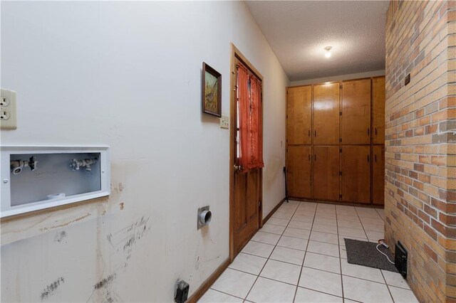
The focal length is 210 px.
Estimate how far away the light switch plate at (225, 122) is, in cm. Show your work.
Edges: (224, 114), (224, 128)
Real size ≈ 12.5 cm
Apparent size = 128 - 114 = 14 px
Distance = focal length * real size / apparent size = 210 * 12.5 / 14 = 187.5 cm
